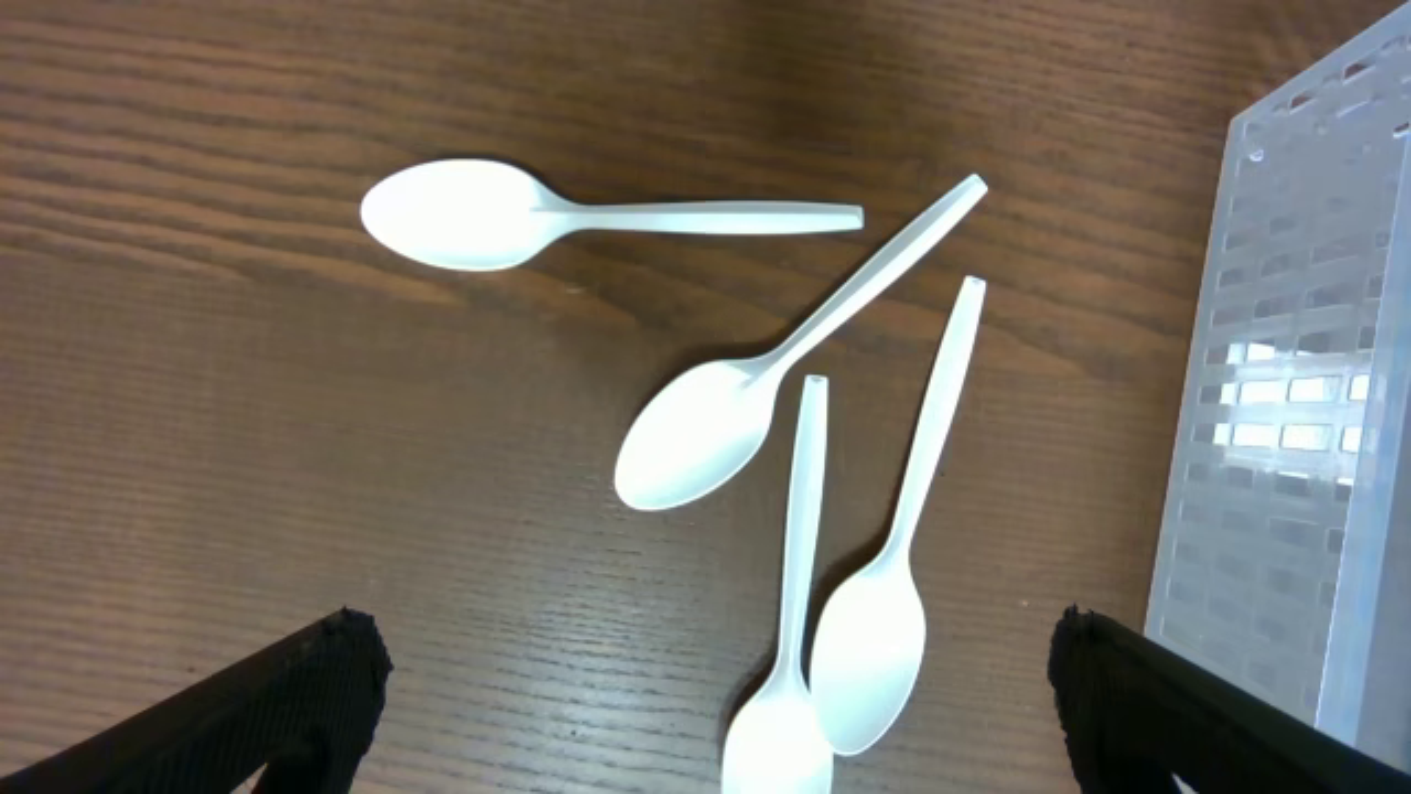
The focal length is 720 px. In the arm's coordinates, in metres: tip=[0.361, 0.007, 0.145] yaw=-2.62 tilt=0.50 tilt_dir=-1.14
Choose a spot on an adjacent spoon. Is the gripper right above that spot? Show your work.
Adjacent spoon: pixel (869, 640)
Spot straight below the gripper: (685, 515)
Offset right in the image: about 0.063 m
Offset up in the image: about -0.042 m
Image right, in the arm's axes = (cos(yaw), sin(yaw)) = (cos(-2.62), sin(-2.62)) = (-0.867, -0.498)
Image up, in the arm's axes = (-sin(yaw), cos(yaw)) = (0.498, -0.867)
Move = offset right * image right + offset up * image up = 0.063 * (-0.867, -0.498) + (-0.042) * (0.498, -0.867) = (-0.076, 0.005) m
Goal = tip + move = (0.361, 0.007) + (-0.076, 0.005) = (0.285, 0.012) m
Length of the move = sqrt((-0.076)^2 + 0.005^2) = 0.076 m
Lined up (within 0.02 m)? 0.076 >= 0.02, so no
